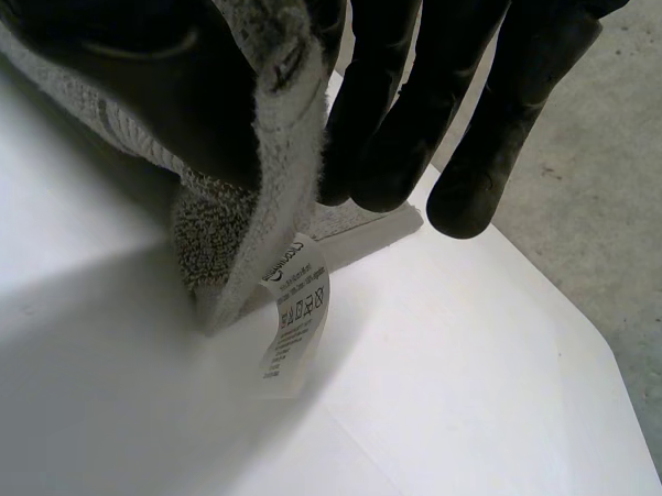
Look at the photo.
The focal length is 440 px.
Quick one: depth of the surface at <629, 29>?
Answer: Roughly 53.0 cm.
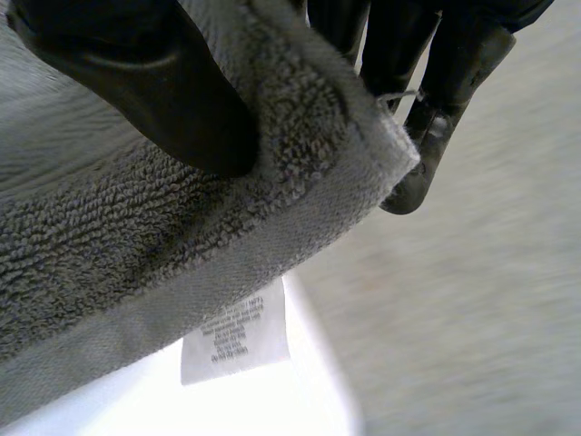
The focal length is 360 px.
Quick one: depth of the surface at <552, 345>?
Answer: Roughly 48.8 cm.
